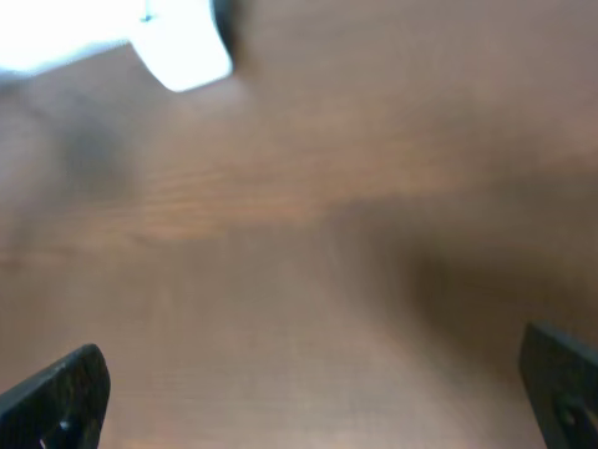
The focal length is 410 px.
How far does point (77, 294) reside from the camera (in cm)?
37.1

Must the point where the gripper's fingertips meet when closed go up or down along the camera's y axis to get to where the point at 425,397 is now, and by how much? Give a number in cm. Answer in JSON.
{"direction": "down", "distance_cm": 6.7}

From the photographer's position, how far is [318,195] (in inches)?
13.18

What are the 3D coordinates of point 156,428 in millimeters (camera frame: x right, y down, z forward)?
(-100, 144, 284)

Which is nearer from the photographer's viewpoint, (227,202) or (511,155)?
(511,155)

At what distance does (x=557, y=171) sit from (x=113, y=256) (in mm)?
373

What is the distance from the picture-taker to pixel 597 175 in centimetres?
26.5

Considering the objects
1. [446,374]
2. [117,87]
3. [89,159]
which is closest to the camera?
[446,374]

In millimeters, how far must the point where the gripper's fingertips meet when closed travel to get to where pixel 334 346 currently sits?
183

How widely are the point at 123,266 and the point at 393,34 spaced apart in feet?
1.119

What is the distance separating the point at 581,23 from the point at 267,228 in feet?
1.019

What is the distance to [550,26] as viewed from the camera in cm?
33.8

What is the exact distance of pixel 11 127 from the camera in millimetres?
574

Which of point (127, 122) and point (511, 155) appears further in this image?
point (127, 122)

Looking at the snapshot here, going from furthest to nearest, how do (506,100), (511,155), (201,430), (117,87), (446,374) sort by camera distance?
1. (117,87)
2. (506,100)
3. (511,155)
4. (201,430)
5. (446,374)

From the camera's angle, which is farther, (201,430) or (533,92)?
(533,92)

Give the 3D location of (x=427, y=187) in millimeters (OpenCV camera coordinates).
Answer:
(97, -28, 304)

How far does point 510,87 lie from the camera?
0.321 meters

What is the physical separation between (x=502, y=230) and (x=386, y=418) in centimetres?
14.3

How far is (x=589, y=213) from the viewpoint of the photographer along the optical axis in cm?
25.5

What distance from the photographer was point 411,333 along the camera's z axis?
257mm

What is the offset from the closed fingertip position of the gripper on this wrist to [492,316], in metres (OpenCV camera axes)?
(0.118, 0.022, 0.151)

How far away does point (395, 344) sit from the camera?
0.257 meters

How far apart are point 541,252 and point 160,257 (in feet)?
0.976

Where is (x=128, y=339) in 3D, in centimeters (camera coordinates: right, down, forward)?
(-13.8, 9.4, 32.8)

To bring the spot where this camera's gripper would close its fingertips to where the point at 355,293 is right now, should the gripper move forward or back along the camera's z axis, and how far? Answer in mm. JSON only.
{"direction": "forward", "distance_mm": 188}

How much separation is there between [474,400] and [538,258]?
0.320 ft
